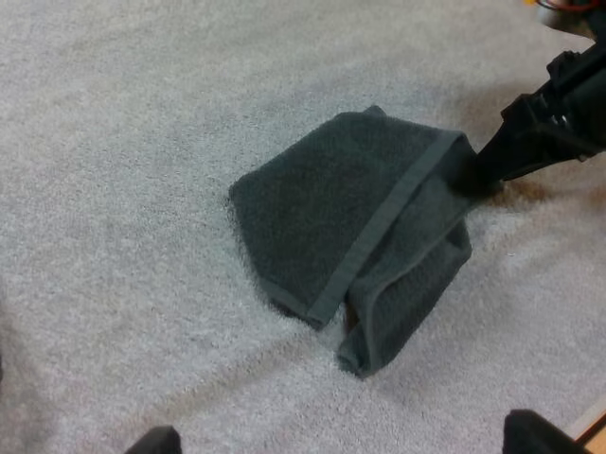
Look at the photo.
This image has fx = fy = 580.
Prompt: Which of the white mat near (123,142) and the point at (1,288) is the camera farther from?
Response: white mat near (123,142)

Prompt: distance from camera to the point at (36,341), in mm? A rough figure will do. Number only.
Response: 336

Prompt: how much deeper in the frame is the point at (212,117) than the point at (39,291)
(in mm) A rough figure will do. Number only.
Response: 96

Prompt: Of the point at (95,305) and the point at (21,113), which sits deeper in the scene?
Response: point at (21,113)

